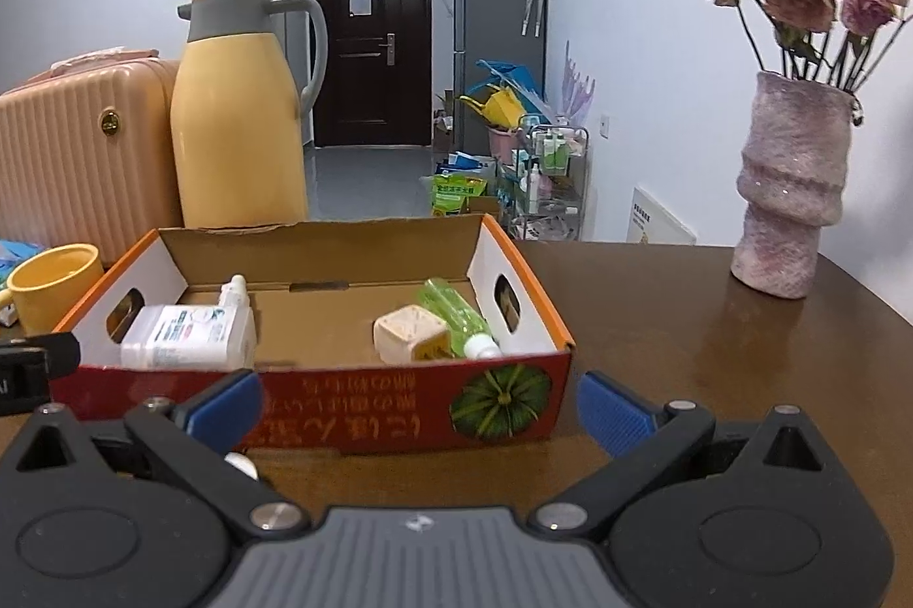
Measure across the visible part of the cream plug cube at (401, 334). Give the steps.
Physical size ~ 5.9 cm
Edge pixels: (372, 338), (451, 330)
Size in pixels = sqrt((451 - 372)**2 + (338 - 330)**2) = 79 px
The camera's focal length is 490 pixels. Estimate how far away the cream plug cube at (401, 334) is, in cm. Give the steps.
Depth = focal length * physical size / size in pixels = 490 * 5.9 / 79 = 36.6 cm
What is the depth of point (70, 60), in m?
0.464
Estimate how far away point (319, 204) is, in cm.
326.9
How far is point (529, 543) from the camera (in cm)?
5.1
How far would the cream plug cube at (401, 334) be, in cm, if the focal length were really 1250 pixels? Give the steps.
Depth = focal length * physical size / size in pixels = 1250 * 5.9 / 79 = 93.4 cm
